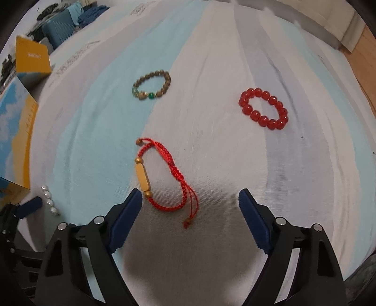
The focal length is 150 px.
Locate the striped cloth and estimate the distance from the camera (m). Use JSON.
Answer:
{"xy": [211, 70], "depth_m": 0.221}

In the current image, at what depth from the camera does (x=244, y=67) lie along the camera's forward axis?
234 millimetres

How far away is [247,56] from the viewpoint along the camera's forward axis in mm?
258

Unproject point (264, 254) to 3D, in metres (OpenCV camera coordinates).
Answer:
(0.081, 0.113, 0.119)

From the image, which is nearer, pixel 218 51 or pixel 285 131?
pixel 285 131

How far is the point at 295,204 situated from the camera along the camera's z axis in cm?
13.9

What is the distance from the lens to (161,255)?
117 millimetres

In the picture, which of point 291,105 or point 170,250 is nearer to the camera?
point 170,250

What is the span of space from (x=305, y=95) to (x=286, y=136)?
15.7 centimetres

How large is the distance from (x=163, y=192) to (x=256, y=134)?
0.439 feet

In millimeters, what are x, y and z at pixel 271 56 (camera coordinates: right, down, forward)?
(219, -267, 284)

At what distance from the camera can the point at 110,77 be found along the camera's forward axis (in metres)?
0.211

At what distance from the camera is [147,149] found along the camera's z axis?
154mm

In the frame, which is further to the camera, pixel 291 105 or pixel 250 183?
pixel 291 105

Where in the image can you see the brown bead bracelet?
(153, 85)

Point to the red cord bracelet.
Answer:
(164, 176)

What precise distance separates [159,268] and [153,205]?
0.228ft

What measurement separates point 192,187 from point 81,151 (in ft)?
0.500

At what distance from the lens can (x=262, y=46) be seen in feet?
1.008

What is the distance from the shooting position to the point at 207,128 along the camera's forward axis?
0.560 ft
